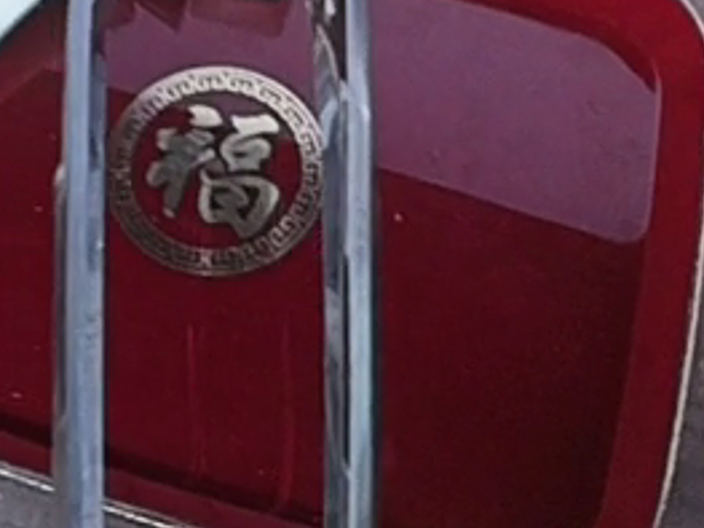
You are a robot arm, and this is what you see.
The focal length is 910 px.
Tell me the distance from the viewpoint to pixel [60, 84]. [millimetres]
222 millimetres

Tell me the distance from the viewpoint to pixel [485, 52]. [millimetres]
238 millimetres

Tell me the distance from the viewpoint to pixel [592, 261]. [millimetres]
224 millimetres

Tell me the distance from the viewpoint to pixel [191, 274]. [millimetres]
212 millimetres

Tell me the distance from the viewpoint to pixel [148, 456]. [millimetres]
200 millimetres

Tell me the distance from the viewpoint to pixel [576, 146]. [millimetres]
233 millimetres

